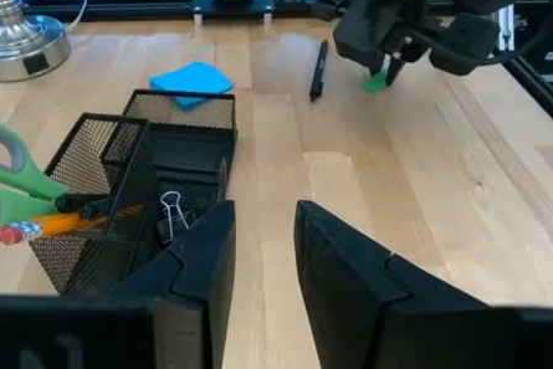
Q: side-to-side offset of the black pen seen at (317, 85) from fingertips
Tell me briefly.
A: 10.5 cm right.
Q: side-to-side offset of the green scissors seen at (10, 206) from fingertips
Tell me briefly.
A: 11.9 cm left.
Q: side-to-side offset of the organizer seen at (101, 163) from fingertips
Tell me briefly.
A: 10.5 cm left.
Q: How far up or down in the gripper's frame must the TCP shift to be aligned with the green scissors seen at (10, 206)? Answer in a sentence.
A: It's 4.2 cm down.
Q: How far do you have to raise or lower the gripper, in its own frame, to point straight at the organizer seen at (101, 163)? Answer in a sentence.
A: Go 6.2 cm down.
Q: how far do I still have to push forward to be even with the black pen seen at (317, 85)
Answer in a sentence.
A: That'd be 38.3 cm.
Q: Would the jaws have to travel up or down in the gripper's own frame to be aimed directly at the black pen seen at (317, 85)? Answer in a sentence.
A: The gripper should go down.
